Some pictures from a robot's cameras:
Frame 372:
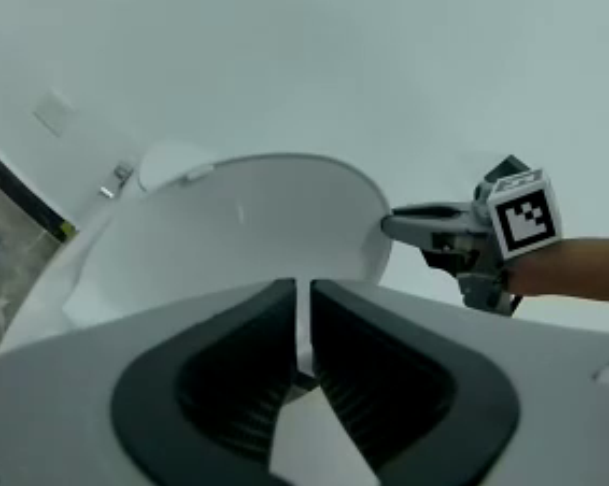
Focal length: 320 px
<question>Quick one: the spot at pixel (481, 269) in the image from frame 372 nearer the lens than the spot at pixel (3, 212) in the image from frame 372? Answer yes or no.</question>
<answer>Yes.</answer>
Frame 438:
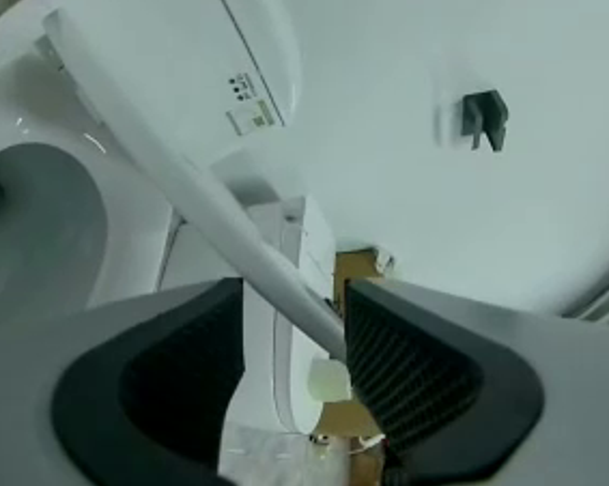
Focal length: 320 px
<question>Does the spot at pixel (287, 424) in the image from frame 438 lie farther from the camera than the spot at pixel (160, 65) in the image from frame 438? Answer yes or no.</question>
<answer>Yes.</answer>
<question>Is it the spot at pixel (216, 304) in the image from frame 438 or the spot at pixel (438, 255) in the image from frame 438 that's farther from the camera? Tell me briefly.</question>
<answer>The spot at pixel (438, 255) in the image from frame 438 is the more distant one.</answer>
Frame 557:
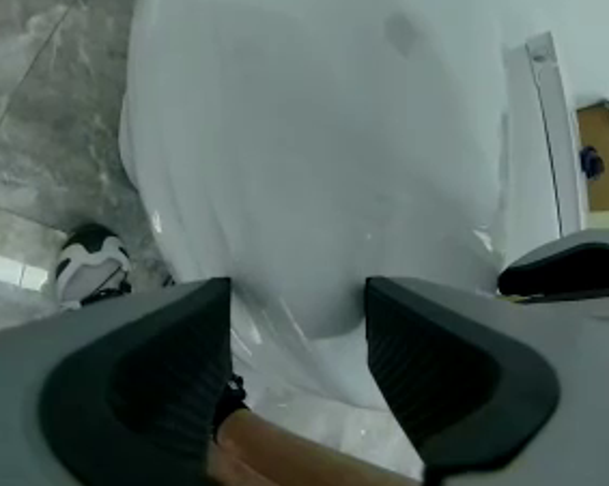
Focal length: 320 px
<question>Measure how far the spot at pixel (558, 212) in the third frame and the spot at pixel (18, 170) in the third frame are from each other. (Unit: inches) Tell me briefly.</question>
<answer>Roughly 39 inches.</answer>
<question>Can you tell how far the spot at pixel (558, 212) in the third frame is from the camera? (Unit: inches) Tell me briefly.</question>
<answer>Depth: 25 inches.</answer>
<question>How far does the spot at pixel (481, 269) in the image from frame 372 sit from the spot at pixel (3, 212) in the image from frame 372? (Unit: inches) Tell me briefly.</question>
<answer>Best guess: 44 inches.</answer>
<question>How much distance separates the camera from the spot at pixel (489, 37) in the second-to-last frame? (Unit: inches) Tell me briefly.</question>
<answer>That's 25 inches.</answer>
